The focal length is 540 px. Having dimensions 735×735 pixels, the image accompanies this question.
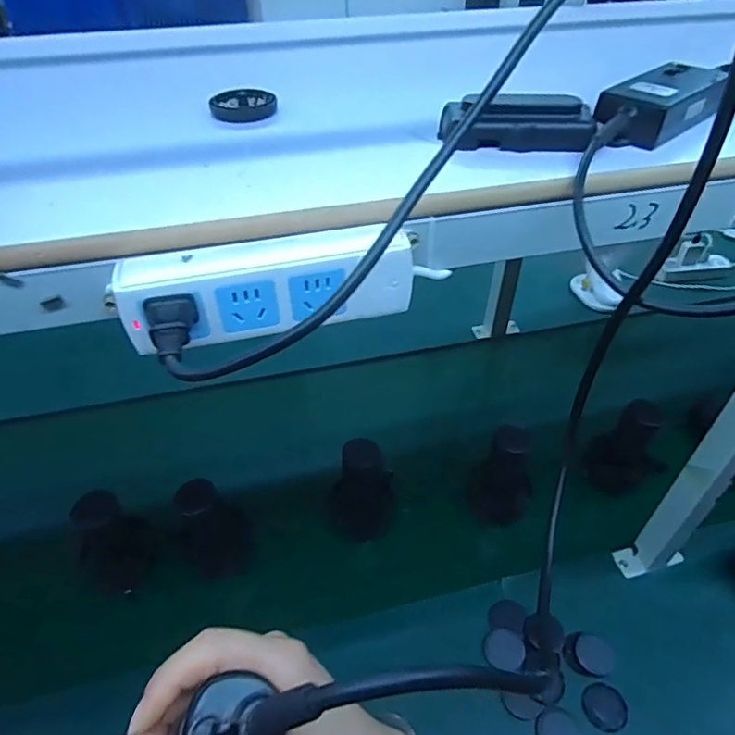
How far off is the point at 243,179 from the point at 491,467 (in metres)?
0.63

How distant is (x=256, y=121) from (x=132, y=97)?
0.12 metres

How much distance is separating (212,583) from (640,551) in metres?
0.62

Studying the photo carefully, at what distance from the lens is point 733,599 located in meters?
0.75

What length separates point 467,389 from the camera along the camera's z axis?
3.919ft

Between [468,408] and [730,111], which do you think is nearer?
[730,111]

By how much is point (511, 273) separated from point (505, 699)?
728 mm

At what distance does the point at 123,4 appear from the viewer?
203.9 centimetres

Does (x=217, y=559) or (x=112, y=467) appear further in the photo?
(x=112, y=467)

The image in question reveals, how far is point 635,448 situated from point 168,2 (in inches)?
89.64

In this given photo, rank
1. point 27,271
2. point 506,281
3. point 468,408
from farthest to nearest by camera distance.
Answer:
1. point 468,408
2. point 506,281
3. point 27,271

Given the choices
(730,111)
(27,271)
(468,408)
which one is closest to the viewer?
(730,111)

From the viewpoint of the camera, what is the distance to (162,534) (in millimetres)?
773

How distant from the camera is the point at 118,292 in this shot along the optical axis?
0.29 meters

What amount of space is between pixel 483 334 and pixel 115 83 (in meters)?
0.84

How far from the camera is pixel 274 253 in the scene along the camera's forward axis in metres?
0.31

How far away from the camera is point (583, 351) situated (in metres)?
1.24

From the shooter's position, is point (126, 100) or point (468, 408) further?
point (468, 408)

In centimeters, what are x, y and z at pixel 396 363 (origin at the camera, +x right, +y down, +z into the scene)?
(6.0, -0.9, 111.2)

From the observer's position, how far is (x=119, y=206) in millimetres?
336

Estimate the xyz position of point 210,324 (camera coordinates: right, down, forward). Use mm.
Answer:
(-93, -25, 319)

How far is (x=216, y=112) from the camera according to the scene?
0.43 m

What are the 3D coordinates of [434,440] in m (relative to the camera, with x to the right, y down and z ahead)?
(0.133, 0.144, 1.070)
